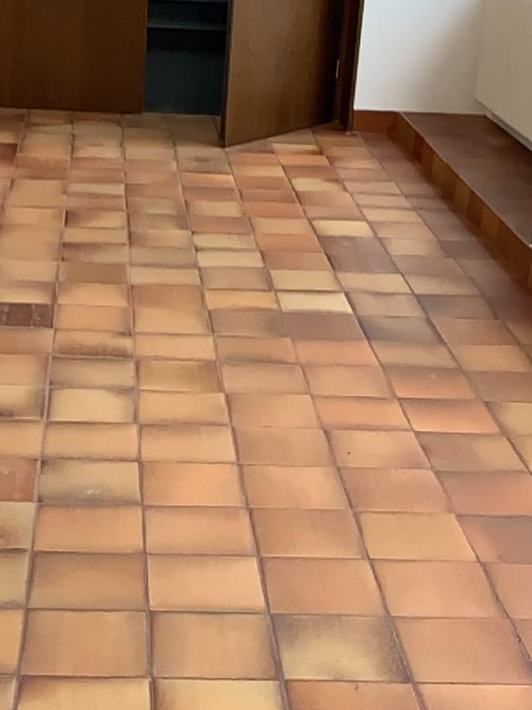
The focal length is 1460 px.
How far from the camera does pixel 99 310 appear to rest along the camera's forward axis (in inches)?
184

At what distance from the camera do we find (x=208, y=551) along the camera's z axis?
320 cm

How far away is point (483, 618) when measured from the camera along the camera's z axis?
3.00 m

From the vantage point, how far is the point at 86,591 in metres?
2.97

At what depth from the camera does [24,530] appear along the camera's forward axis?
3.21 metres

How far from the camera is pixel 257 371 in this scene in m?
4.26

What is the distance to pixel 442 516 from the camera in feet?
11.3
